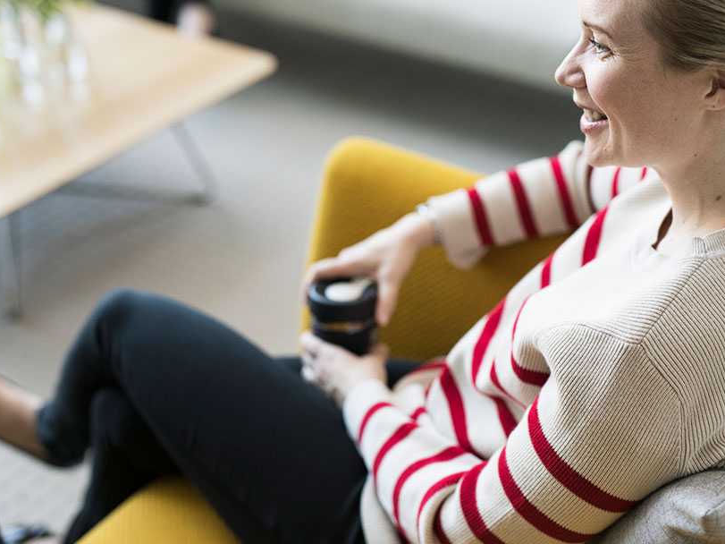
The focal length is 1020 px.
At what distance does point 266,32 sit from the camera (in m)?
3.18

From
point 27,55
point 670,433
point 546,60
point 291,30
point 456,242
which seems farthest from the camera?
point 291,30

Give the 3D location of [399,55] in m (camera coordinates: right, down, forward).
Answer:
(0.11, -0.66, 3.09)

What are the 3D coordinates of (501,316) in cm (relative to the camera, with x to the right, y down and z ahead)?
(14, 4, 103)

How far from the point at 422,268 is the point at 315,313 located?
190 millimetres

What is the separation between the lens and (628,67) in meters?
0.75

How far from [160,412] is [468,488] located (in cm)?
35

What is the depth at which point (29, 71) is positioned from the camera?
6.75 ft

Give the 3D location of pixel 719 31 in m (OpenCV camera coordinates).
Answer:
(0.25, -0.17, 0.70)

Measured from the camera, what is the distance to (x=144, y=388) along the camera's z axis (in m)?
1.08

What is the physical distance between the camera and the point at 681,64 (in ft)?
2.38

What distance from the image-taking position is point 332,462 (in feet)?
3.35

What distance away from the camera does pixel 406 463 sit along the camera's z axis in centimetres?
96

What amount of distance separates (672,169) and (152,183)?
177 cm

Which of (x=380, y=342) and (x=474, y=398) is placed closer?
(x=474, y=398)

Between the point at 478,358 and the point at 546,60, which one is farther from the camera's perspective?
the point at 546,60

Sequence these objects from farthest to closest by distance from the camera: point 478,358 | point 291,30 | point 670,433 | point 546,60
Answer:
1. point 291,30
2. point 546,60
3. point 478,358
4. point 670,433

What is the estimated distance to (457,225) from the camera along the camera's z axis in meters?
1.20

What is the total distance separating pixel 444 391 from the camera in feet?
3.51

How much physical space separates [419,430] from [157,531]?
1.00 feet

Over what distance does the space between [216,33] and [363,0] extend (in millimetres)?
625

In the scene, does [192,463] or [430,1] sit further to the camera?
[430,1]

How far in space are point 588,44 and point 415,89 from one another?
2.14 meters
